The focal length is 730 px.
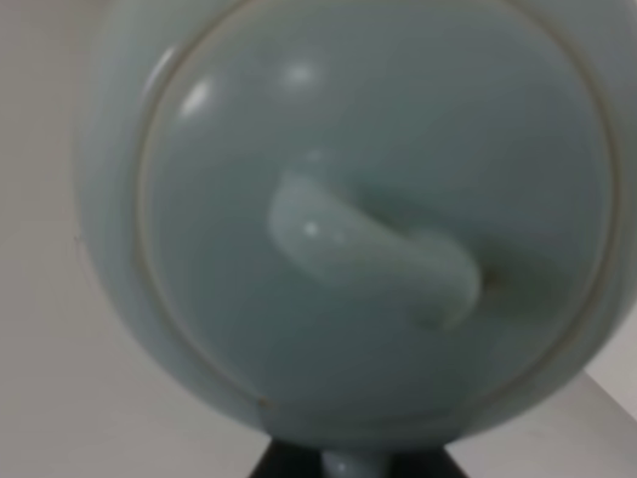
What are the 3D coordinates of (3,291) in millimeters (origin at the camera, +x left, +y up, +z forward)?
(136, -23, 324)

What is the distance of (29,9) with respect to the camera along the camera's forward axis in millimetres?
322

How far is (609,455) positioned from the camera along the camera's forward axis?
374 millimetres

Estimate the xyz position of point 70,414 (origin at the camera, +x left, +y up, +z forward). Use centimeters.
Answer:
(11.2, -7.9, 33.8)

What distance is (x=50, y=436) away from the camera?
336 mm

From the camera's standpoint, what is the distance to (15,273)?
1.067 feet

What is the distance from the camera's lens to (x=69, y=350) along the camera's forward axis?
0.336 metres

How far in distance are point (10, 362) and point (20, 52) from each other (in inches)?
5.25

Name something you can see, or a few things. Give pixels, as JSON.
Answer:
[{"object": "blue porcelain teapot", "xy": [368, 192]}]

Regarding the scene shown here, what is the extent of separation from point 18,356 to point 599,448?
0.284 metres

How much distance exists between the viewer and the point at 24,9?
32.1cm

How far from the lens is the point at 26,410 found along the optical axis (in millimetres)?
331

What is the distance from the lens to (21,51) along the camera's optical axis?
12.64 inches
